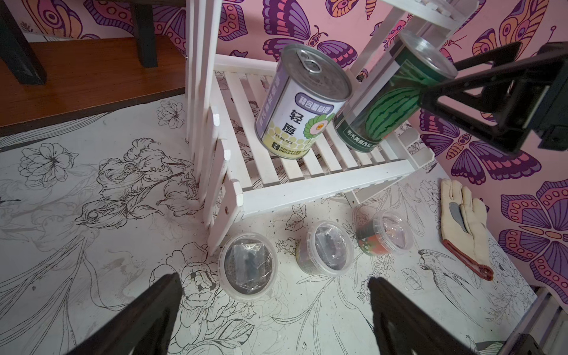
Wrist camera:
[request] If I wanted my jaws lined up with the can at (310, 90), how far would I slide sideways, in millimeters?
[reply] 29 millimeters right
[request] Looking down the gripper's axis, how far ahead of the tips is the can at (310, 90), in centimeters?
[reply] 11.3 centimeters
